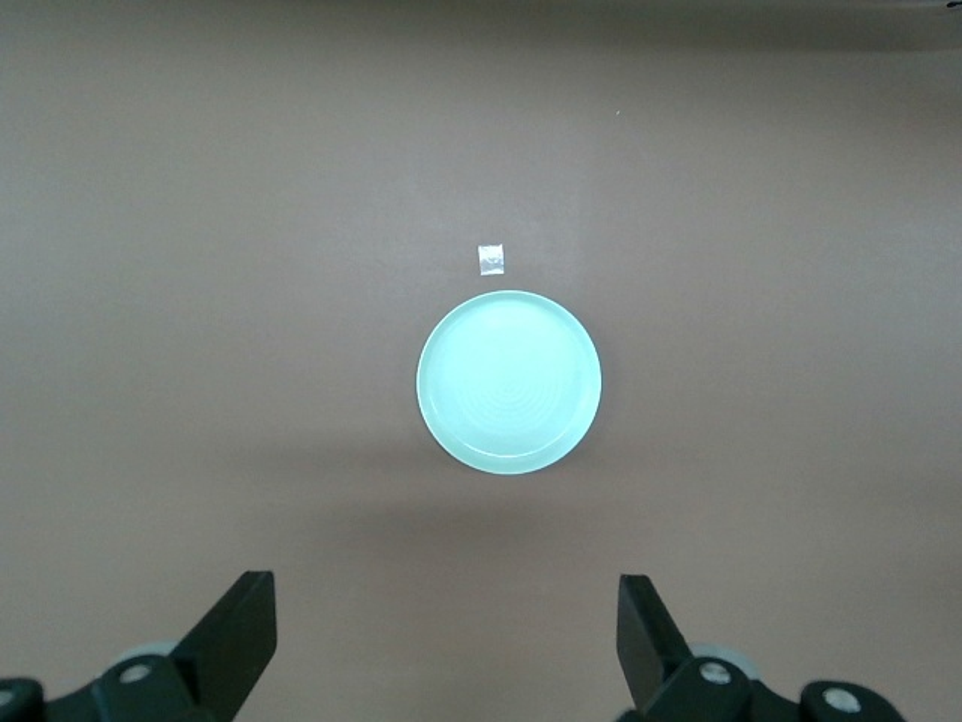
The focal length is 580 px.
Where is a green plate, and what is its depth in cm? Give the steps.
Location: (508, 369)
Edge pixels: (417, 382), (600, 382)
Span in pixels = 600 - 417 = 183 px
Real span ≈ 18.6 cm
Distance from the camera = focal length × real span / span in pixels = 580 × 18.6 / 183 = 59.0 cm
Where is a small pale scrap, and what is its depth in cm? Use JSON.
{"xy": [489, 254], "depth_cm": 58.8}
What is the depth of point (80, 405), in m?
0.578
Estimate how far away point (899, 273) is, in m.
0.610
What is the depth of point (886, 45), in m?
0.592
